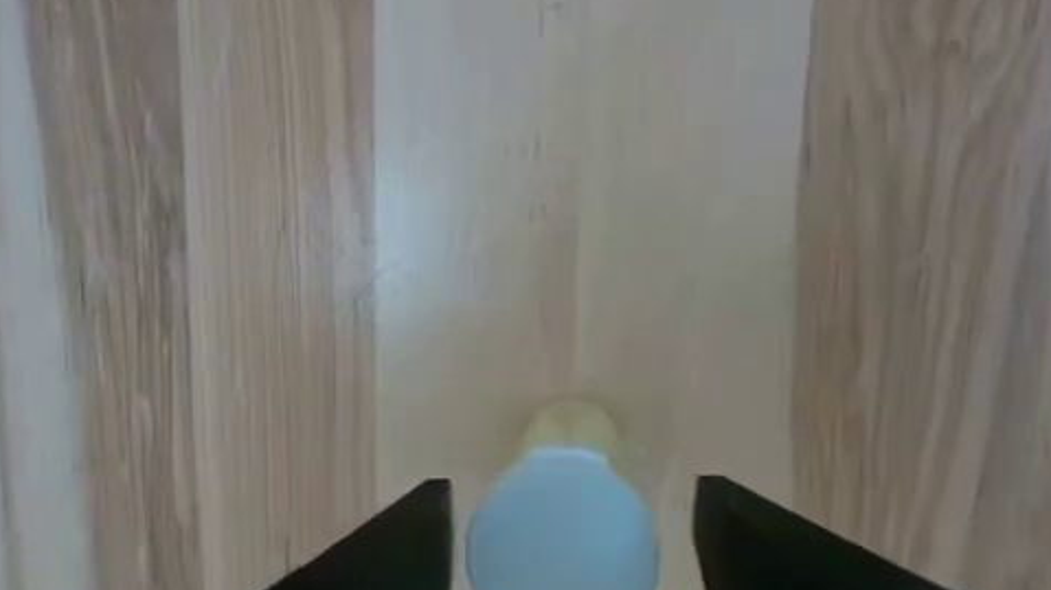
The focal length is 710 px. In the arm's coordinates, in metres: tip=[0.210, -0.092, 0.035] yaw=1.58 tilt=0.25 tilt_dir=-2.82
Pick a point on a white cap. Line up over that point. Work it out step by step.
White cap: pixel (564, 549)
Where the gripper would land: (582, 512)
Error right in the picture ≈ -0.003 m
Error up in the picture ≈ -0.002 m
Picture right, in the arm's axes = (cos(yaw), sin(yaw)) = (cos(1.58), sin(1.58)) = (-0.009, 1.000)
Picture up, in the arm's axes = (-sin(yaw), cos(yaw)) = (-1.000, -0.009)
Move = error right × picture right + error up × picture up = -0.003 × (-0.009, 1.000) + (-0.002) × (-1.000, -0.009) = (0.002, -0.003) m
Target = tip + move = (0.210, -0.092) + (0.002, -0.003) = (0.212, -0.095) m
Length of the move = √(0.002² + (-0.003)²) = 0.004 m
Lined up before moving (within 0.02 m)? 0.004 < 0.02, so yes
